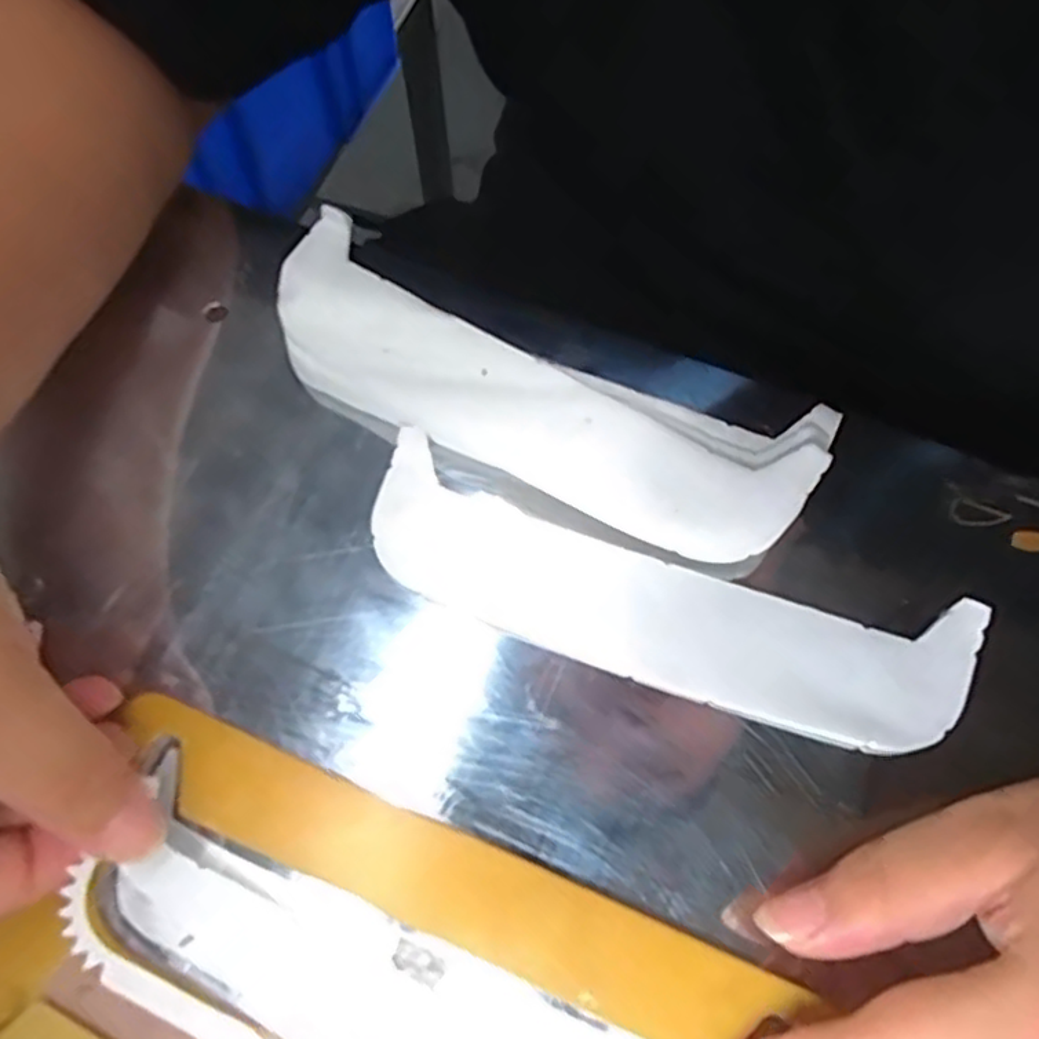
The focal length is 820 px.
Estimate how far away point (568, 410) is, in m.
0.275
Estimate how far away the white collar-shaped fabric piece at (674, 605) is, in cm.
26.7
